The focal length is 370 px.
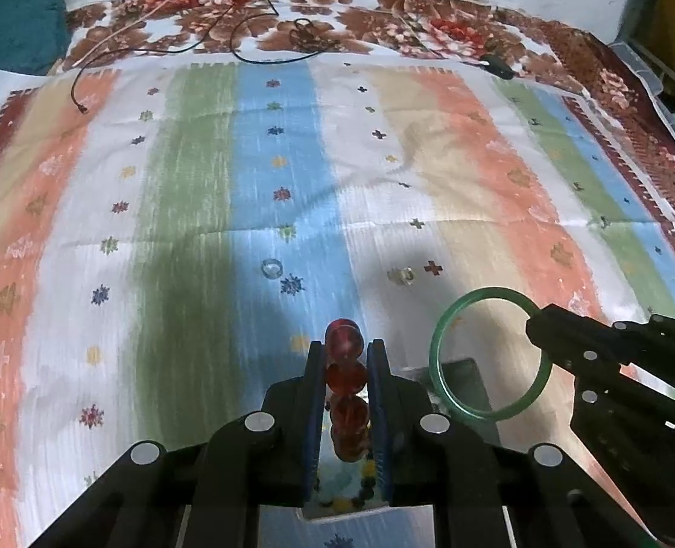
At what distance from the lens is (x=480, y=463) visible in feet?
0.20

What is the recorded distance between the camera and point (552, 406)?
294mm

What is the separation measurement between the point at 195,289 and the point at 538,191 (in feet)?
1.51

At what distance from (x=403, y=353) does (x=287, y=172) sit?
0.795 ft

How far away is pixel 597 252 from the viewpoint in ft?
1.38

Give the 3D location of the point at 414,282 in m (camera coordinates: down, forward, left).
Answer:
(0.008, 0.355, -0.074)

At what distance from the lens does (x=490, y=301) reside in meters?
0.35

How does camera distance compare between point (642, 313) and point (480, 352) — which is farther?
point (642, 313)

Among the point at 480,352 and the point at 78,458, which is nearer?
the point at 78,458

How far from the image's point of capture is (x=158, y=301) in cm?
30.5

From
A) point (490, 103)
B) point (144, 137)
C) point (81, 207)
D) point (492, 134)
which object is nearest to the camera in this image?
point (81, 207)

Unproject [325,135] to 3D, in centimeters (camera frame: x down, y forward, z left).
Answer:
(-18.1, 46.2, 1.6)

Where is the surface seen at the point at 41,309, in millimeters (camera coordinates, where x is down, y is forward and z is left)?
(37, 276, 289)

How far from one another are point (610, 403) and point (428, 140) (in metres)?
0.44

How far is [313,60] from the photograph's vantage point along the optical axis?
58.0cm

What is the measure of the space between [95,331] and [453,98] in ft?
2.03

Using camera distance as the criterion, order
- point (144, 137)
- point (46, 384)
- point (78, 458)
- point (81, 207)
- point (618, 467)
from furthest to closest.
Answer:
point (144, 137), point (81, 207), point (46, 384), point (78, 458), point (618, 467)

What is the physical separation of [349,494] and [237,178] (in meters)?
0.34

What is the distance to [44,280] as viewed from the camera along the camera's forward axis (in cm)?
29.3

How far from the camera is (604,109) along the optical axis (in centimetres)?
72.6

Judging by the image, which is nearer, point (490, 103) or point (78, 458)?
point (78, 458)

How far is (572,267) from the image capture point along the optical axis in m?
0.40

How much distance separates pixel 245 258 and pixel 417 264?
170 mm
